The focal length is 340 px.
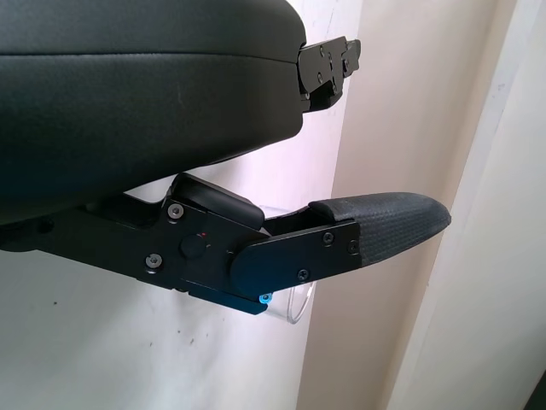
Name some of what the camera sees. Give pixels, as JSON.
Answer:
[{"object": "cup", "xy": [293, 304]}]

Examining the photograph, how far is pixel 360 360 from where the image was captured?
0.831 meters

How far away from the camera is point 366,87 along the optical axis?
63.6cm

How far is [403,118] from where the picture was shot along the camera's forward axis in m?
0.633

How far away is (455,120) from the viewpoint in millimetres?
611

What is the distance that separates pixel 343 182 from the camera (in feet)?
2.291

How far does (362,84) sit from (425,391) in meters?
0.740

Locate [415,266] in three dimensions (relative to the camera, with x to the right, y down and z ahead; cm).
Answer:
(30.5, 13.6, 70.9)

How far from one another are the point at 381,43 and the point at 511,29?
195 mm

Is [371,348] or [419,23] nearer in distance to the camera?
[419,23]

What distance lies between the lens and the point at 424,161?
25.34 inches

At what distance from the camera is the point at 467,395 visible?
0.802 m

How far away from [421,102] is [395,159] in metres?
0.113

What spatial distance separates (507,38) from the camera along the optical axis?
52.0 cm

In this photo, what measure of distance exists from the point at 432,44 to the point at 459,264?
0.437 metres

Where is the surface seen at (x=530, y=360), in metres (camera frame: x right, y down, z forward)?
(0.587, 0.360, 0.756)
